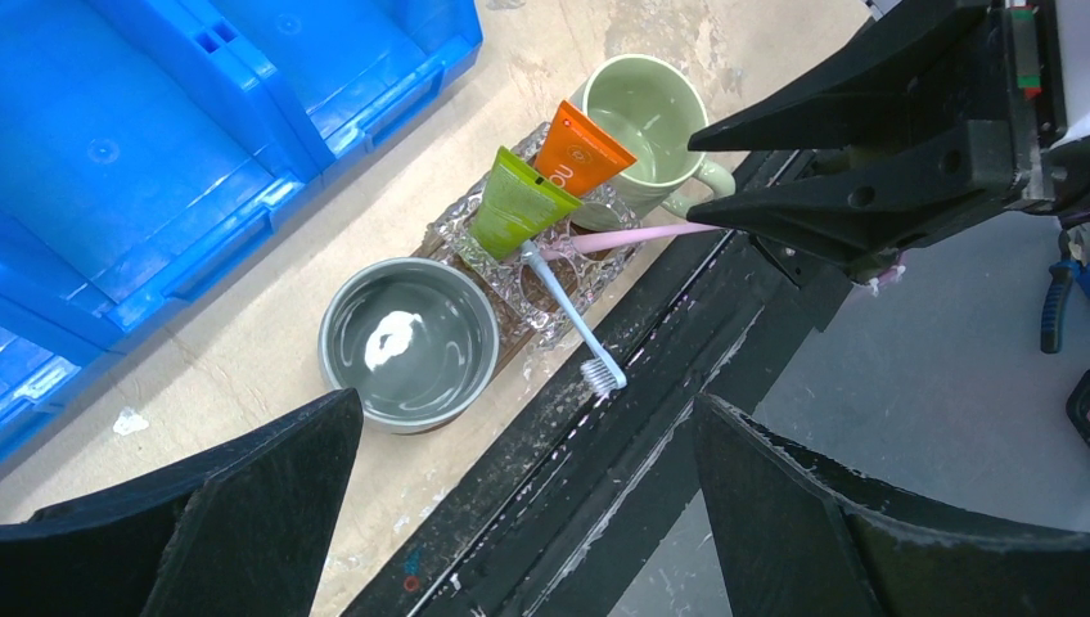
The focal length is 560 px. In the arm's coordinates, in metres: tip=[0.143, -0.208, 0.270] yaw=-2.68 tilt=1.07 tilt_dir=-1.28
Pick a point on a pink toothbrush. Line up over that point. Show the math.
Pink toothbrush: at (591, 243)
Going straight down, the gripper lands at: (449, 412)
Error right in the picture ≈ 0.081 m
Error up in the picture ≈ 0.102 m
Picture right, in the arm's axes = (cos(yaw), sin(yaw)) = (cos(-2.68), sin(-2.68)) = (-0.895, -0.445)
Picture up, in the arm's axes = (-sin(yaw), cos(yaw)) = (0.445, -0.895)
Move = error right × picture right + error up × picture up = 0.081 × (-0.895, -0.445) + 0.102 × (0.445, -0.895) = (-0.027, -0.127) m
Target = tip + move = (0.143, -0.208) + (-0.027, -0.127) = (0.116, -0.335) m
Distance to move = √((-0.027)² + (-0.127)²) = 0.130 m
Lined up to begin with (within 0.02 m)? 0.130 ≥ 0.02, so no
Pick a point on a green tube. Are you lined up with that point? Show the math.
Green tube: at (523, 202)
Going straight down, the gripper lands at: (449, 412)
Error right in the picture ≈ 0.027 m
Error up in the picture ≈ 0.103 m
Picture right, in the arm's axes = (cos(yaw), sin(yaw)) = (cos(-2.68), sin(-2.68)) = (-0.895, -0.445)
Picture up, in the arm's axes = (-sin(yaw), cos(yaw)) = (0.445, -0.895)
Move = error right × picture right + error up × picture up = 0.027 × (-0.895, -0.445) + 0.103 × (0.445, -0.895) = (0.022, -0.104) m
Target = tip + move = (0.143, -0.208) + (0.022, -0.104) = (0.165, -0.312) m
Distance to move = √(0.022² + (-0.104)²) = 0.106 m
Lined up (within 0.02 m)? 0.106 ≥ 0.02, so no
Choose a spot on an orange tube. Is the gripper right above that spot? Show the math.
Orange tube: at (584, 157)
Going straight down, the gripper lands at: (449, 412)
Error right in the picture ≈ 0.057 m
Error up in the picture ≈ 0.129 m
Picture right, in the arm's axes = (cos(yaw), sin(yaw)) = (cos(-2.68), sin(-2.68)) = (-0.895, -0.445)
Picture up, in the arm's axes = (-sin(yaw), cos(yaw)) = (0.445, -0.895)
Move = error right × picture right + error up × picture up = 0.057 × (-0.895, -0.445) + 0.129 × (0.445, -0.895) = (0.006, -0.141) m
Target = tip + move = (0.143, -0.208) + (0.006, -0.141) = (0.149, -0.349) m
Distance to move = √(0.006² + (-0.141)²) = 0.141 m
Lined up (within 0.02 m)? 0.141 ≥ 0.02, so no
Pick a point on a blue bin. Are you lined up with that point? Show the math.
Blue bin: at (190, 108)
Going straight down, the gripper lands at: (449, 412)
Error right in the picture ≈ -0.171 m
Error up in the picture ≈ 0.204 m
Picture right, in the arm's axes = (cos(yaw), sin(yaw)) = (cos(-2.68), sin(-2.68)) = (-0.895, -0.445)
Picture up, in the arm's axes = (-sin(yaw), cos(yaw)) = (0.445, -0.895)
Move = error right × picture right + error up × picture up = -0.171 × (-0.895, -0.445) + 0.204 × (0.445, -0.895) = (0.244, -0.106) m
Target = tip + move = (0.143, -0.208) + (0.244, -0.106) = (0.387, -0.314) m
Distance to move = √(0.244² + (-0.106)²) = 0.266 m
Lined up (within 0.02 m)? 0.266 ≥ 0.02, so no
